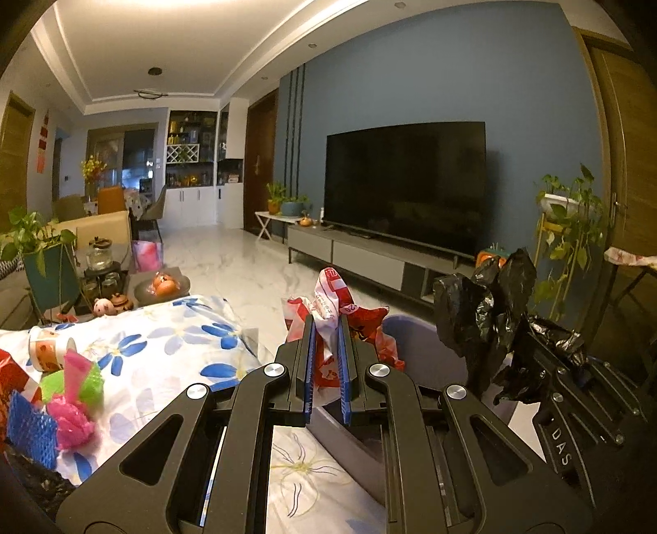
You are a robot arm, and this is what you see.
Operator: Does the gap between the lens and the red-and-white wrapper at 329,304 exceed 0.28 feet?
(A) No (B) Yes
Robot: B
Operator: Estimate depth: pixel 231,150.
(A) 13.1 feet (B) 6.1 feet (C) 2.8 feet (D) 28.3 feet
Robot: A
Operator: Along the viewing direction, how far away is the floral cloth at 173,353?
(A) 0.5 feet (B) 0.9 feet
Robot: B
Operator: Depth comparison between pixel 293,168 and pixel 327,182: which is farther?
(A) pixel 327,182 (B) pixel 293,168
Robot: B
